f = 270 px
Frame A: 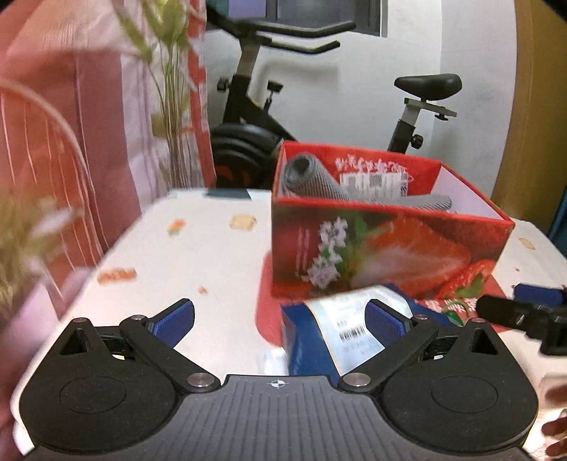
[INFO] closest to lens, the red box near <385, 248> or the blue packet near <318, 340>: the blue packet
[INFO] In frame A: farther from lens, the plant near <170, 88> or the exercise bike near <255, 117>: the exercise bike
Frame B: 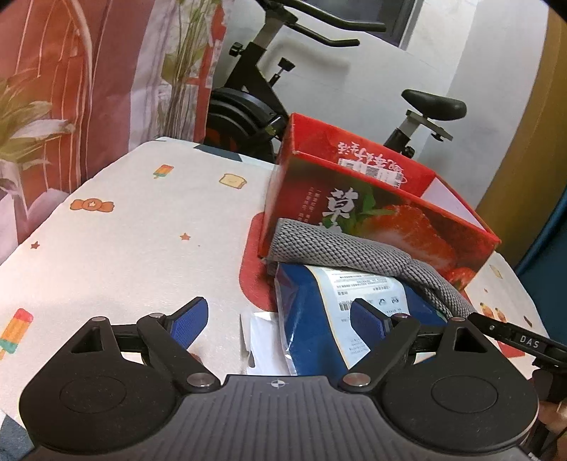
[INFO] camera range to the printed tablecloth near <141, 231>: 27.2 cm
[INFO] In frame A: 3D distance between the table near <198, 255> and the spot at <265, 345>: 17.7 cm
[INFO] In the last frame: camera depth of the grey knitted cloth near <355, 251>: 23.7 cm
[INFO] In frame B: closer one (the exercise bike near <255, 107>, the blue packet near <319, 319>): the blue packet
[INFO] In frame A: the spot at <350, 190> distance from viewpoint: 46.2 cm
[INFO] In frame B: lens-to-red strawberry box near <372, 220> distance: 26.1 cm
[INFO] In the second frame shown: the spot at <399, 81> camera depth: 93.0 cm
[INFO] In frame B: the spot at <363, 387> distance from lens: 5.6 cm
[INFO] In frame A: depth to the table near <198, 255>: 37.6 cm
